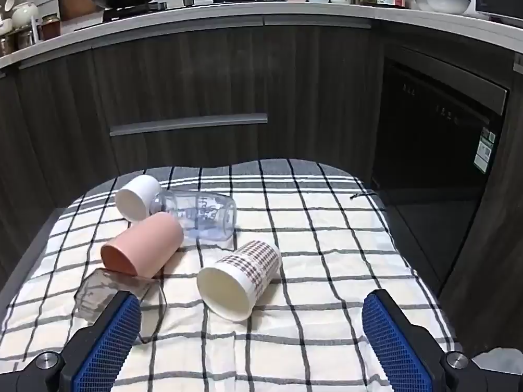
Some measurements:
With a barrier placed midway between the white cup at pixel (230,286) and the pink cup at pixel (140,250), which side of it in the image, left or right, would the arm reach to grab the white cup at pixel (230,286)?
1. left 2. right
2

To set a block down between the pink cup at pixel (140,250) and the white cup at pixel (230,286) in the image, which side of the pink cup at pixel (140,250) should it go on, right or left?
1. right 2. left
1

